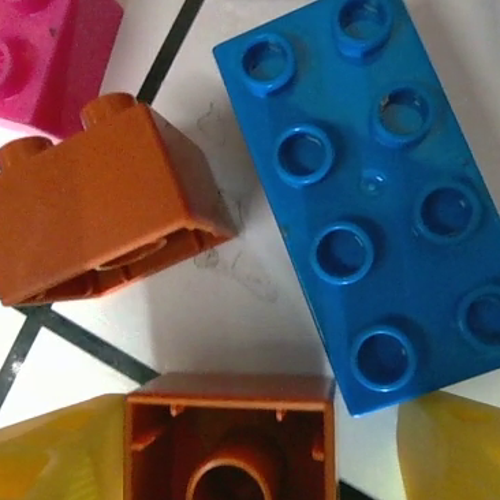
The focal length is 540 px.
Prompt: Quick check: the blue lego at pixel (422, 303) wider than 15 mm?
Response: yes

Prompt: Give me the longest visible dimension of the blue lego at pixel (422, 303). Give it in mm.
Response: Somewhere around 63 mm.

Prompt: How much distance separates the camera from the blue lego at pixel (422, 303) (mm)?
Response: Roughly 79 mm.

